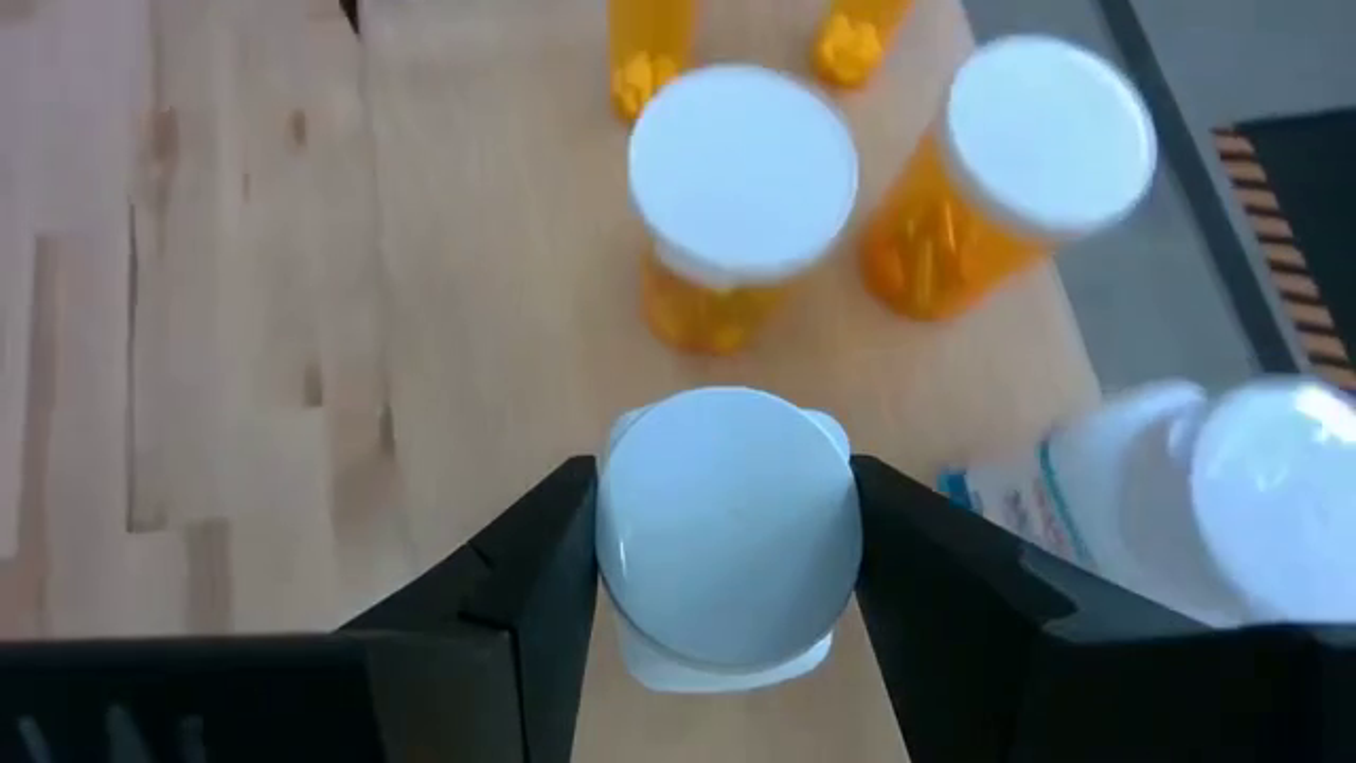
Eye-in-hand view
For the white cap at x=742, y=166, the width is 4.4 cm.
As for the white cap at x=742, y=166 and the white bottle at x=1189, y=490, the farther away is the white cap.
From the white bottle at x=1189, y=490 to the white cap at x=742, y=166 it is 9.2 cm.
